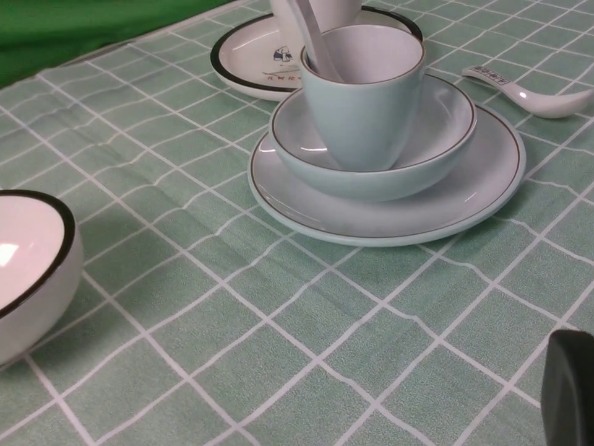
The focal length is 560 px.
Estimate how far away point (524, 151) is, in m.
0.363
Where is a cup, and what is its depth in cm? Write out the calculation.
Location: (363, 107)
Edges: (305, 97), (419, 97)
Apparent size = 419 − 305 = 114 px
Actual size ≈ 6.6 cm
Depth = focal length × actual size / apparent size = 560 × 6.6 / 114 = 32.4 cm
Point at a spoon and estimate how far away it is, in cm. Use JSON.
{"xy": [547, 106], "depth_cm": 41.9}
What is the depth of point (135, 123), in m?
0.457
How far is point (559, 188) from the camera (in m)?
0.364
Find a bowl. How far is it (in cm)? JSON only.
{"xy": [28, 242], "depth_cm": 29.9}
